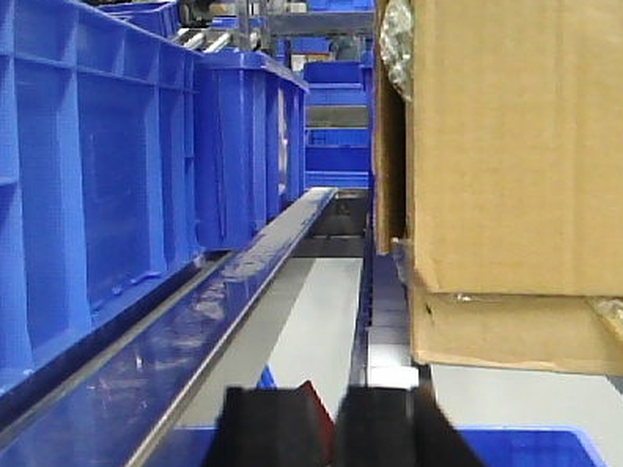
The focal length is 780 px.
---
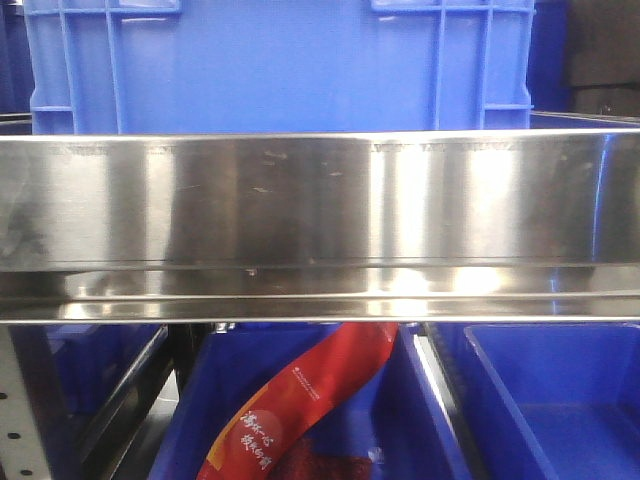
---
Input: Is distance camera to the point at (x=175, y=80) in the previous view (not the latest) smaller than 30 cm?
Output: No.
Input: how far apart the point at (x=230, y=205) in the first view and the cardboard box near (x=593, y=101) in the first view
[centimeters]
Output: 40.6 cm.
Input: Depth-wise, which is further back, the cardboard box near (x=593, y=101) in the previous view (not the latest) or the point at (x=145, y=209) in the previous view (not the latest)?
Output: The point at (x=145, y=209) in the previous view (not the latest).
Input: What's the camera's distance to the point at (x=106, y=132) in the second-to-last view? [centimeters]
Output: 42.1 cm.
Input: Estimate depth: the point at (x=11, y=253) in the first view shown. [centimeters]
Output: 30.6 cm.
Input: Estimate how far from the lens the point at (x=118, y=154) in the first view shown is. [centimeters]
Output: 44.4 cm.
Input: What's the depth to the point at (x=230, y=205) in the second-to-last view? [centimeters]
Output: 67.5 cm.
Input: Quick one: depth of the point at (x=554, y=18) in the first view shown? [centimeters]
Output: 31.5 cm.
